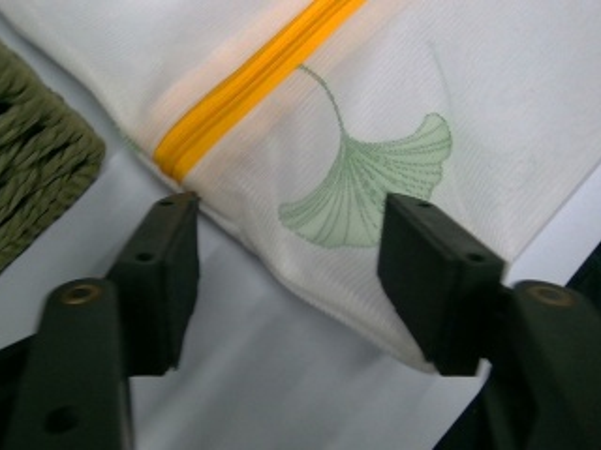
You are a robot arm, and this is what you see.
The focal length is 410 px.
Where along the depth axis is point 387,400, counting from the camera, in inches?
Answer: roughly 4.6 in
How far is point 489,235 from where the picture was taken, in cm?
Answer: roughly 13.0 cm
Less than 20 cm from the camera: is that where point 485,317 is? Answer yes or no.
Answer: yes
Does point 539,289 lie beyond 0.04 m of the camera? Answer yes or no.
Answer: yes
